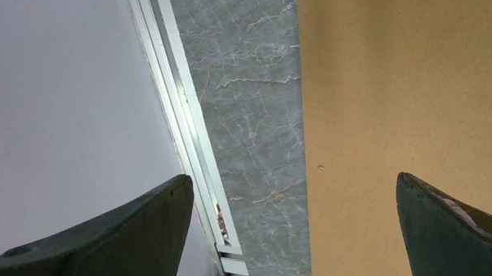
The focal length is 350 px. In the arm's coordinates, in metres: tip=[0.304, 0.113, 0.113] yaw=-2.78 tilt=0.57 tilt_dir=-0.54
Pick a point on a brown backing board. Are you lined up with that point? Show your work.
Brown backing board: pixel (468, 37)
Where the gripper would land: (350, 102)
Offset right in the picture ~ 0.064 m
Offset up in the picture ~ 0.047 m
Picture right, in the arm's axes = (cos(yaw), sin(yaw)) = (cos(-2.78), sin(-2.78)) = (-0.935, -0.354)
Picture up, in the arm's axes = (-sin(yaw), cos(yaw)) = (0.354, -0.935)
Move = offset right * picture right + offset up * picture up = 0.064 * (-0.935, -0.354) + 0.047 * (0.354, -0.935) = (-0.043, -0.067) m
Target = tip + move = (0.304, 0.113) + (-0.043, -0.067) = (0.261, 0.046) m
Length of the move = sqrt((-0.043)**2 + (-0.067)**2) = 0.080 m
Lined up (within 0.02 m)? 0.080 >= 0.02, so no
